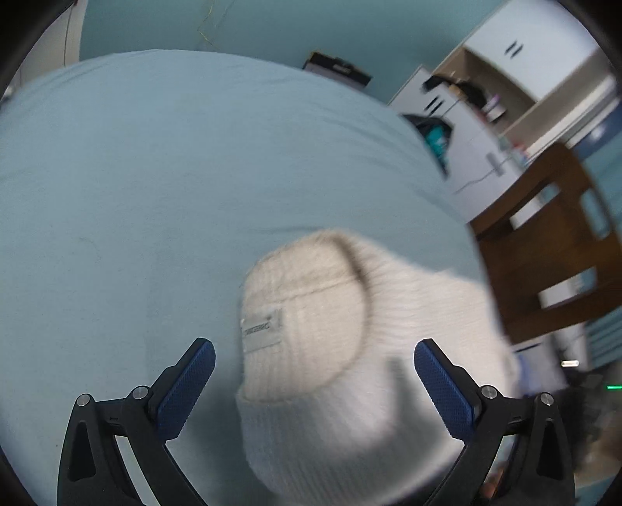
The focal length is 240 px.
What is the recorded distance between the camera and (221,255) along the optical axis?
233mm

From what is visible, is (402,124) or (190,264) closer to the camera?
(190,264)

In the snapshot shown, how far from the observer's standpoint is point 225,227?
0.811 ft

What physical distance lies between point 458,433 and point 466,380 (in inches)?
0.83

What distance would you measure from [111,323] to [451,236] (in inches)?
24.42

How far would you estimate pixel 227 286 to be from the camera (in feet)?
0.733

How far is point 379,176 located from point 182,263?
0.389 meters

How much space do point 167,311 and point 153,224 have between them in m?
0.094

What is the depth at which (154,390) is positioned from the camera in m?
0.065

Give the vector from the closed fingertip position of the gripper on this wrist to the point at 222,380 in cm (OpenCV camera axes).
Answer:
(-7.9, 6.4, 5.5)

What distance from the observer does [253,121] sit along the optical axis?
0.345 metres

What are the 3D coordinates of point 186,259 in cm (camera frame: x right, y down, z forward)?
(-12.4, -0.9, 21.4)

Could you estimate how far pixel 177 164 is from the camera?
248 mm

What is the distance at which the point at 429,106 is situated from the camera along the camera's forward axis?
3.713ft

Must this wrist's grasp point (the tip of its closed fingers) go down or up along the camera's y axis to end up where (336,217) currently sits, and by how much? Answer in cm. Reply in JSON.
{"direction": "up", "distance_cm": 10.6}

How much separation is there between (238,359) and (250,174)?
0.226m

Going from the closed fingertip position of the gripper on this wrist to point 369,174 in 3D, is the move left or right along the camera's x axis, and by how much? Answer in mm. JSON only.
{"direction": "right", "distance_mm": 107}

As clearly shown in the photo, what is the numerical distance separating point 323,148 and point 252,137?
13.2cm

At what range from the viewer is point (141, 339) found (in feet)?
0.541

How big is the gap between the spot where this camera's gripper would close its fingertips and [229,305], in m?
0.116

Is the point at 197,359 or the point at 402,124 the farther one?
the point at 402,124

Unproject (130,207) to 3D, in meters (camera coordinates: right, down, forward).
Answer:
(-0.199, -0.066, 0.201)

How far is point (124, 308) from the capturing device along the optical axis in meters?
0.167

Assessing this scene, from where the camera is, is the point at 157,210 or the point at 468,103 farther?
the point at 468,103

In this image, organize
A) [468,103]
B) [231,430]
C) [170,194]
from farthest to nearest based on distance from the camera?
[468,103] → [170,194] → [231,430]

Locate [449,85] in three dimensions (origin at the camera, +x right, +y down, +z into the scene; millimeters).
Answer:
(832, -1109, 965)

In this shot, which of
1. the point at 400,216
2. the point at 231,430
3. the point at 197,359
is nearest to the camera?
the point at 197,359
